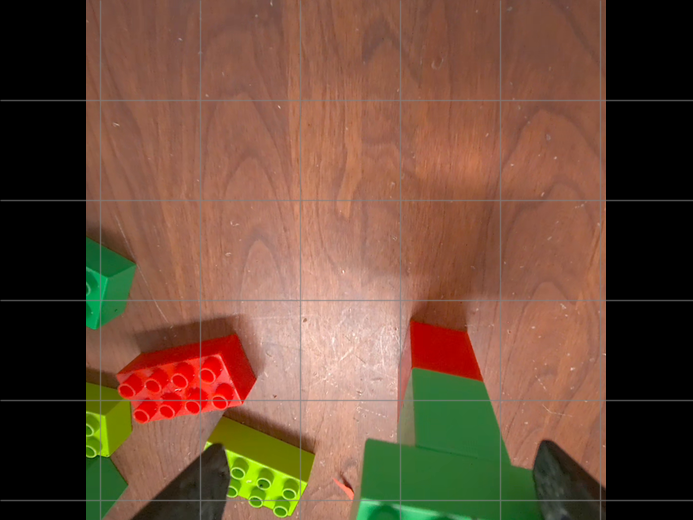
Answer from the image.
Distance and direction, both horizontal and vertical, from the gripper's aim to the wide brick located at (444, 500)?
Right: 1.6 centimetres; down: 0.3 centimetres.
